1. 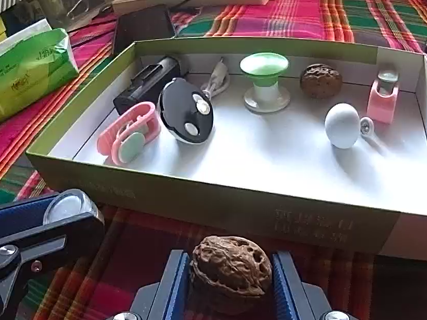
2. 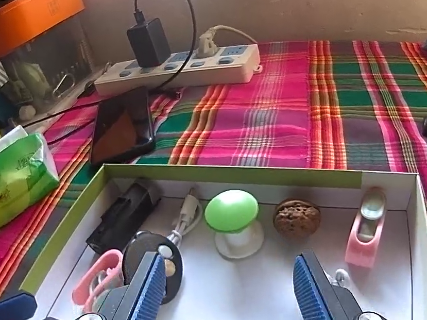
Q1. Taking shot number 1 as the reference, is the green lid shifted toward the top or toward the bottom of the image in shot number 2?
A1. Toward the bottom.

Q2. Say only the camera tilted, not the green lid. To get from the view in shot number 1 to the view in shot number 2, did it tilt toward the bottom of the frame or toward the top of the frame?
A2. Toward the top of the frame.

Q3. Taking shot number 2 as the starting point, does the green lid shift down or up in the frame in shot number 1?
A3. Up.

